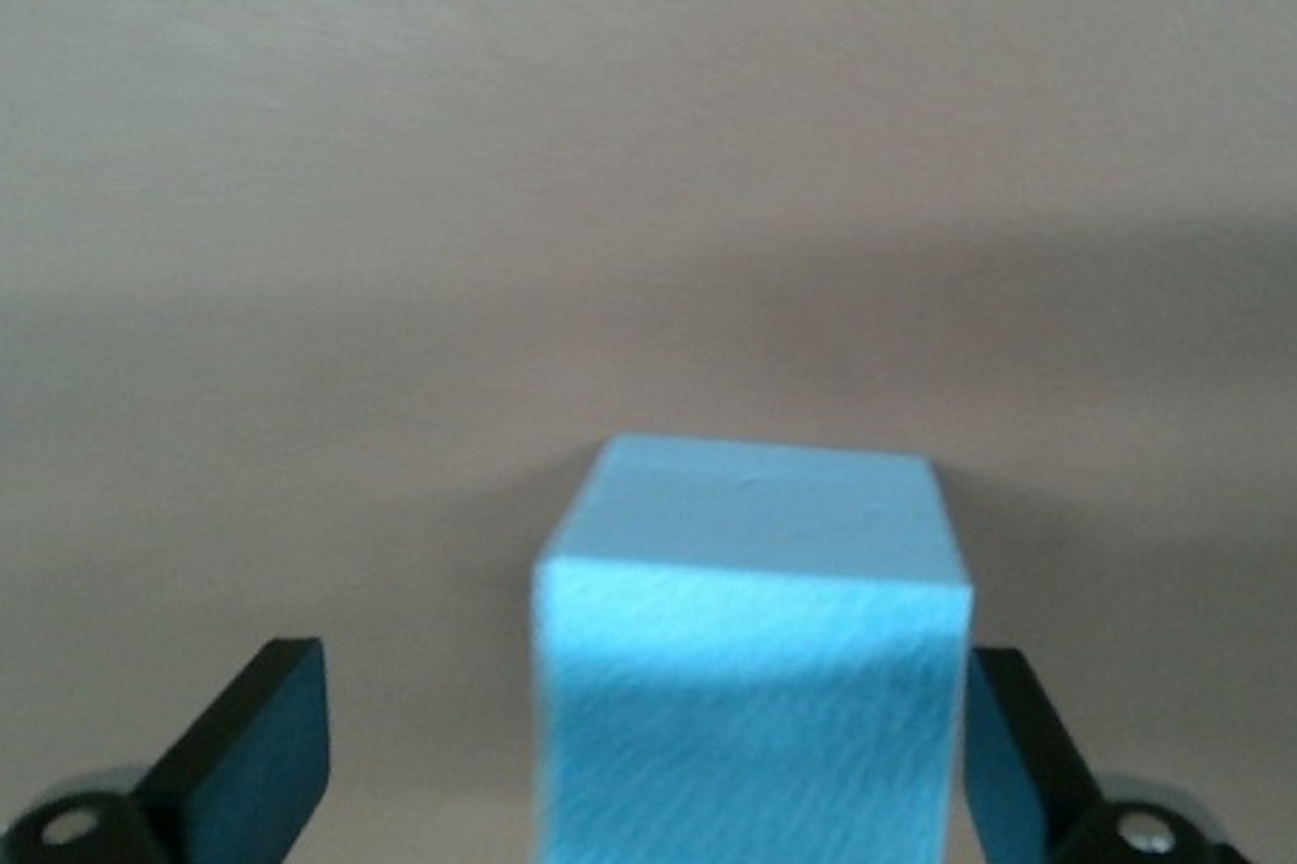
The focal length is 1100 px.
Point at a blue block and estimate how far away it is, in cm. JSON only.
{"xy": [751, 607], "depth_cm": 14.4}
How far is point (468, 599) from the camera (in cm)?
21.1
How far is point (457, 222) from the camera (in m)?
0.200
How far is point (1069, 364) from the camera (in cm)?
19.7
